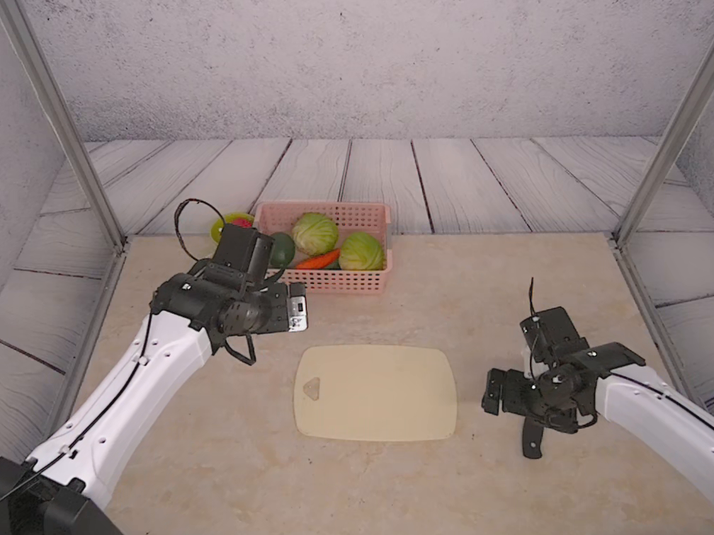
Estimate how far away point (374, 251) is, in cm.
111.1
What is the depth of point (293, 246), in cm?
117.2
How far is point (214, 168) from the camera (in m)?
1.131
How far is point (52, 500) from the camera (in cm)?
45.5
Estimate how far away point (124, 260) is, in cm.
121.0
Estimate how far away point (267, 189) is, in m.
1.175
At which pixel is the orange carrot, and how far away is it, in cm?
(320, 260), 115.3 cm
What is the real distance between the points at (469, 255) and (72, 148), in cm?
86.6
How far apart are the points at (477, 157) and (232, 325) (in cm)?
73.4
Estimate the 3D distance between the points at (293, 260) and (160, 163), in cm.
34.4
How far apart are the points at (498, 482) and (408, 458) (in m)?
0.150
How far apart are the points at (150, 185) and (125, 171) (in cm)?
5.7
